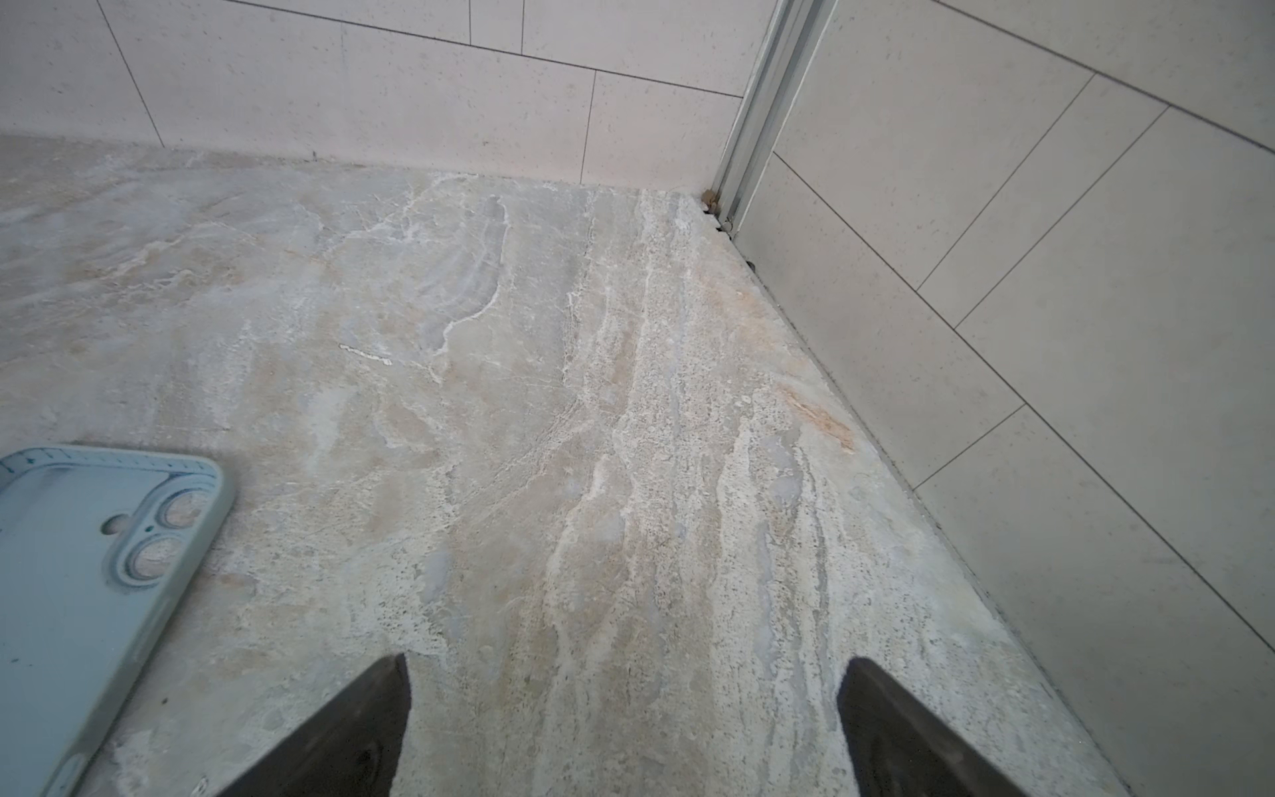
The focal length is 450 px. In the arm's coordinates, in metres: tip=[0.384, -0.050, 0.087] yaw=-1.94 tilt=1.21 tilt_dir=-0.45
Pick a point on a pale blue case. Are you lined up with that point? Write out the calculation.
Pale blue case: pixel (86, 602)
Spot straight below the gripper: (565, 754)
Error right in the image ≈ -0.160 m
Error up in the image ≈ 0.036 m
Image right, in the arm's axes = (cos(yaw), sin(yaw)) = (cos(-1.94), sin(-1.94)) = (-0.361, -0.933)
Image up, in the arm's axes = (-sin(yaw), cos(yaw)) = (0.933, -0.361)
Move = error right * image right + error up * image up = -0.160 * (-0.361, -0.933) + 0.036 * (0.933, -0.361) = (0.091, 0.136) m
Target = tip + move = (0.384, -0.050) + (0.091, 0.136) = (0.475, 0.086) m
Distance to move = sqrt(0.091^2 + 0.136^2) = 0.164 m
Lined up (within 0.02 m)? 0.164 >= 0.02, so no
